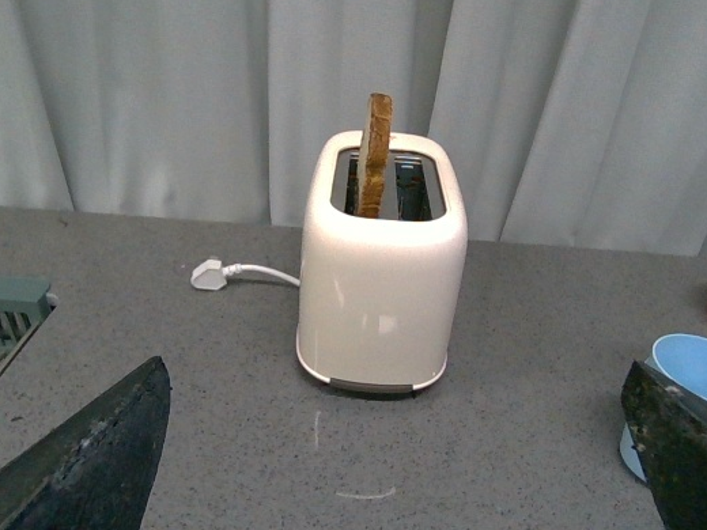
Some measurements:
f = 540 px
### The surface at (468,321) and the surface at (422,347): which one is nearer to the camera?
The surface at (422,347), I think.

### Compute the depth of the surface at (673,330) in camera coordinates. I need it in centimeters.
59 cm.

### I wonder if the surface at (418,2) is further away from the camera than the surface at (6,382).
Yes

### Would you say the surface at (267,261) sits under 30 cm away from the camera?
No

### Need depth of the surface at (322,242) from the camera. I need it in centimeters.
It's roughly 40 cm from the lens.

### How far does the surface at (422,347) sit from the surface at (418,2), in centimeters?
Just about 38 cm.

